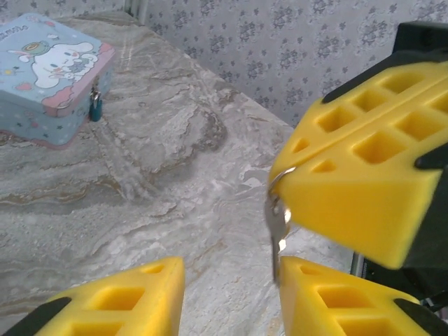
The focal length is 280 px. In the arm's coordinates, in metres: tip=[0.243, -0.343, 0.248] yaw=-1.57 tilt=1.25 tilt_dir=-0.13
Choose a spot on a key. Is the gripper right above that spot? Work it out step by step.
Key: at (276, 227)
Going straight down, the gripper lands: below the picture
Gap right in the picture ≈ 0.007 m
Gap up in the picture ≈ 0.007 m
Picture right, in the arm's axes = (cos(yaw), sin(yaw)) = (cos(-1.57), sin(-1.57)) = (0.001, -1.000)
Picture up, in the arm's axes = (-sin(yaw), cos(yaw)) = (1.000, 0.001)
Move = gap right · picture right + gap up · picture up = 0.007 · (0.001, -1.000) + 0.007 · (1.000, 0.001) = (0.007, -0.007) m
Goal = tip + move = (0.243, -0.343) + (0.007, -0.007) = (0.250, -0.350) m
Length of the move = √(0.007² + (-0.007)²) = 0.010 m
Lined up (within 0.02 m)? 0.010 < 0.02, so yes
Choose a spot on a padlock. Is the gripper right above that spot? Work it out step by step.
Padlock: at (96, 106)
Going straight down, the gripper lands: below the picture
Gap right in the picture ≈ -0.136 m
Gap up in the picture ≈ 0.302 m
Picture right, in the arm's axes = (cos(yaw), sin(yaw)) = (cos(-1.57), sin(-1.57)) = (0.001, -1.000)
Picture up, in the arm's axes = (-sin(yaw), cos(yaw)) = (1.000, 0.001)
Move = gap right · picture right + gap up · picture up = -0.136 · (0.001, -1.000) + 0.302 · (1.000, 0.001) = (0.302, 0.136) m
Goal = tip + move = (0.243, -0.343) + (0.302, 0.136) = (0.545, -0.207) m
Length of the move = √(0.302² + 0.136²) = 0.331 m
Lined up (within 0.02 m)? 0.331 ≥ 0.02, so no
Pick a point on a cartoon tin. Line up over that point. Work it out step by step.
Cartoon tin: at (49, 70)
Going straight down, the gripper lands: below the picture
Gap right in the picture ≈ -0.188 m
Gap up in the picture ≈ 0.281 m
Picture right, in the arm's axes = (cos(yaw), sin(yaw)) = (cos(-1.57), sin(-1.57)) = (0.001, -1.000)
Picture up, in the arm's axes = (-sin(yaw), cos(yaw)) = (1.000, 0.001)
Move = gap right · picture right + gap up · picture up = -0.188 · (0.001, -1.000) + 0.281 · (1.000, 0.001) = (0.281, 0.188) m
Goal = tip + move = (0.243, -0.343) + (0.281, 0.188) = (0.524, -0.155) m
Length of the move = √(0.281² + 0.188²) = 0.338 m
Lined up before moving (within 0.02 m)? 0.338 ≥ 0.02, so no
